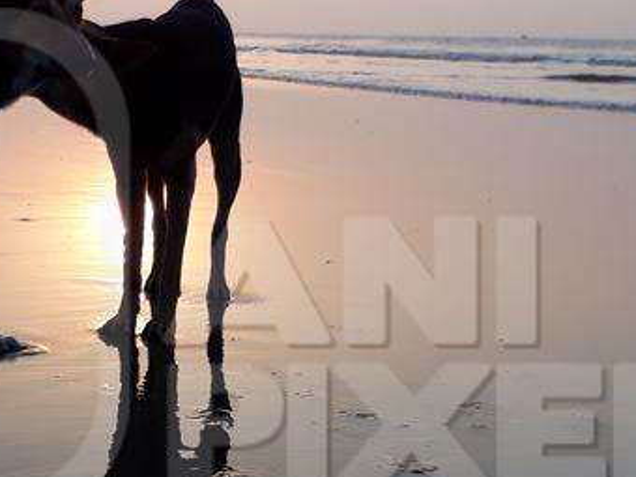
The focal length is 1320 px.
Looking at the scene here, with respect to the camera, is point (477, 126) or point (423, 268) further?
point (477, 126)

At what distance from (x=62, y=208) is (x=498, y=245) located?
3762mm

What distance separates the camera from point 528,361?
21.4 feet

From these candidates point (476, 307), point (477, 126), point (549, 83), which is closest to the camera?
point (476, 307)

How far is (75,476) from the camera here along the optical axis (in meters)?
4.79

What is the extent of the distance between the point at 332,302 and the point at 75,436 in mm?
2804

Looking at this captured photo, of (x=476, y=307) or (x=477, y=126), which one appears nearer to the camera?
(x=476, y=307)

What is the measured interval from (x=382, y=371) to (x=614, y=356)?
123 centimetres

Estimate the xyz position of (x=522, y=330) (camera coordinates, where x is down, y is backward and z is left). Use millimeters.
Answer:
(490, -7156, -1083)

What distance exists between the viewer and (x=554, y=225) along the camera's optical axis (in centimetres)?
1086

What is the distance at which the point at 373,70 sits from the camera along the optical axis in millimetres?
46117

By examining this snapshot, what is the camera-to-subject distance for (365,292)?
8028 millimetres

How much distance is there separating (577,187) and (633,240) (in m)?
3.30

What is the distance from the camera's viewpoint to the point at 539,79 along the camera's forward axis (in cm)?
4025

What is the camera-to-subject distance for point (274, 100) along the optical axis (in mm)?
27263

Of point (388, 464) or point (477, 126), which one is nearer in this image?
point (388, 464)

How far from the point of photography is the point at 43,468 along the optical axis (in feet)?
15.9

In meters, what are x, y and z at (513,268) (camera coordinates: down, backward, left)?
(0.20, -8.88, -1.28)

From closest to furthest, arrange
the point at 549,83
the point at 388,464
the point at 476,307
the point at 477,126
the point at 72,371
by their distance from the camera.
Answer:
1. the point at 388,464
2. the point at 72,371
3. the point at 476,307
4. the point at 477,126
5. the point at 549,83

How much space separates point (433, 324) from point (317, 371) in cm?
119

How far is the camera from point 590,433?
5425mm

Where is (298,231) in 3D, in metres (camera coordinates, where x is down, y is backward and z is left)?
(-0.06, -10.33, 0.16)

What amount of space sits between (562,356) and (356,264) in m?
2.52
